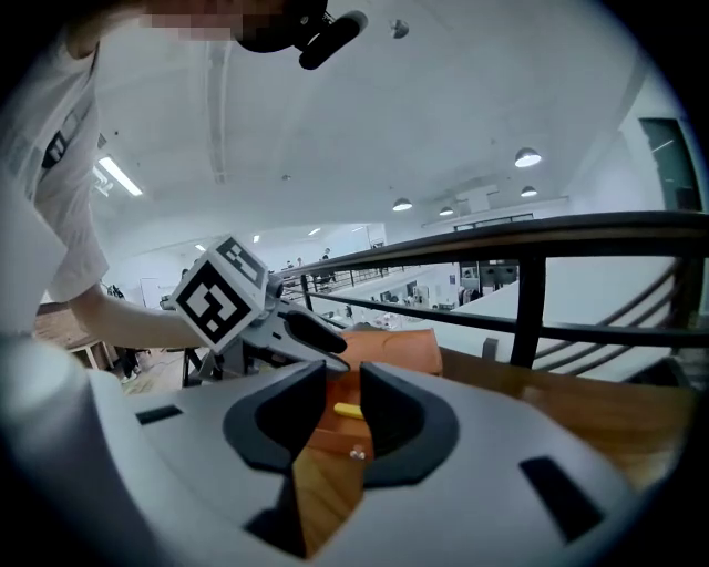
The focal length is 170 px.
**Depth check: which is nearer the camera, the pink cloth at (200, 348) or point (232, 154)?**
I don't see the pink cloth anywhere in the frame.

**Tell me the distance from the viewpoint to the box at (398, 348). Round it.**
about 0.3m

